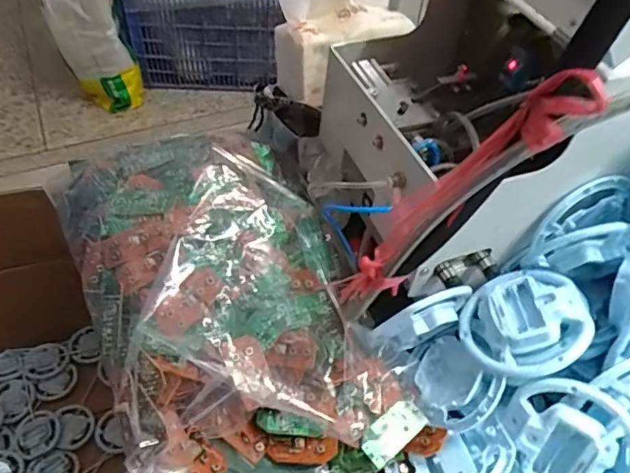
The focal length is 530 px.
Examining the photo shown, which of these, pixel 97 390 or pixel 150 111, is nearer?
pixel 97 390

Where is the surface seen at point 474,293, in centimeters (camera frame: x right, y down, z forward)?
(14.6, 5.3, 49.4)

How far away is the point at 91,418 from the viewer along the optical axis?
1175 mm

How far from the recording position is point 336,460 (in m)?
0.442

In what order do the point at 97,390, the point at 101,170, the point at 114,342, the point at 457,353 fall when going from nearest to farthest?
the point at 114,342
the point at 457,353
the point at 101,170
the point at 97,390

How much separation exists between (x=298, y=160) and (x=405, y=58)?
16.7 cm

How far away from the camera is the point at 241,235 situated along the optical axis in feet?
1.515

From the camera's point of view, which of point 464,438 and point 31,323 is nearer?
point 464,438

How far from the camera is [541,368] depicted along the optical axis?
421 millimetres

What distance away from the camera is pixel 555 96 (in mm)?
218

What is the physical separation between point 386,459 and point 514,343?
0.460ft

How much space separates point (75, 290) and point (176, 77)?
958 mm

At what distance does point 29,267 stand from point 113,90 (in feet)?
2.904

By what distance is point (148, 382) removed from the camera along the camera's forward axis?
16.59 inches

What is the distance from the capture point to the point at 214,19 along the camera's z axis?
183.2 cm

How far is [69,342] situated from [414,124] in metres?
1.148

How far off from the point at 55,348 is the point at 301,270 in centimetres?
103.1

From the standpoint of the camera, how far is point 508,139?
0.239 metres

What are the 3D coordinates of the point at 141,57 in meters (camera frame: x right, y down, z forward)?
(-0.590, -0.604, 1.820)

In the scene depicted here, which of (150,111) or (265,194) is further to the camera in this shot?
(150,111)

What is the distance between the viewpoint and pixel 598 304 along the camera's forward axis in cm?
48.8

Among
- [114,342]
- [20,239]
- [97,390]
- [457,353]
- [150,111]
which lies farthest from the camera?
[150,111]

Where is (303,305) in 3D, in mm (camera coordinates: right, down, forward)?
(-11, 61, 466)
